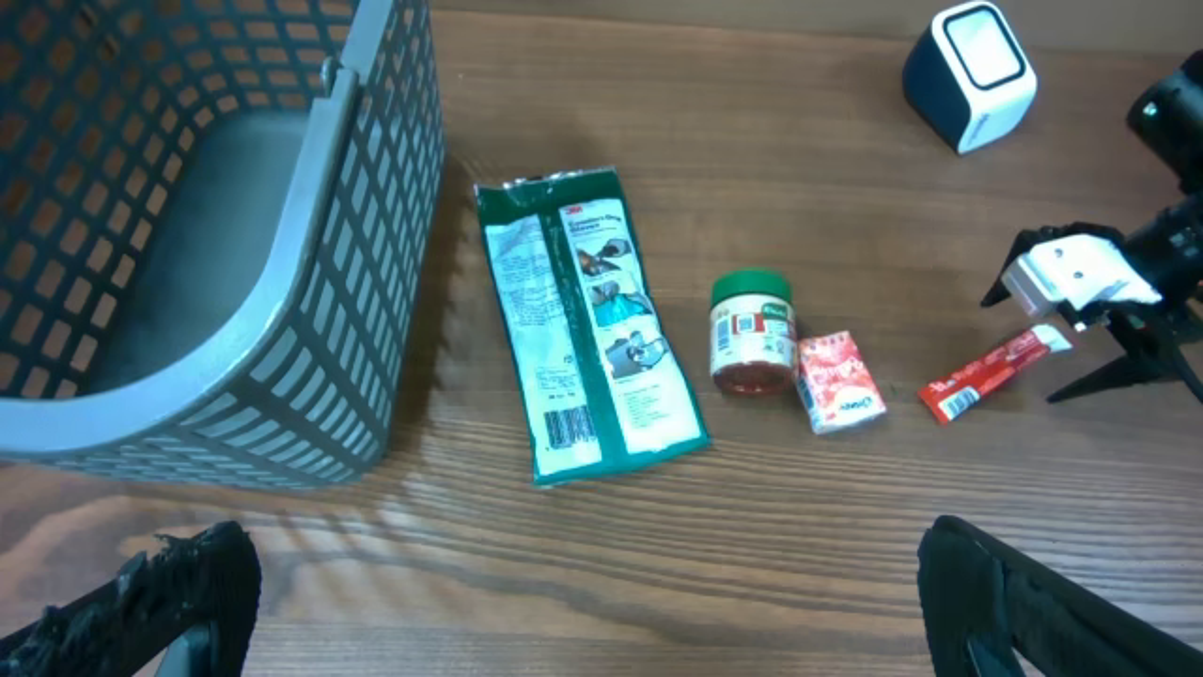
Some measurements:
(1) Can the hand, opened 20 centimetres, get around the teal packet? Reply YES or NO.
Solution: YES
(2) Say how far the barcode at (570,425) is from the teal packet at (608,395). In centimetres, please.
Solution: 3.9 centimetres
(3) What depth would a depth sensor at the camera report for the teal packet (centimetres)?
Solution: 48.5 centimetres
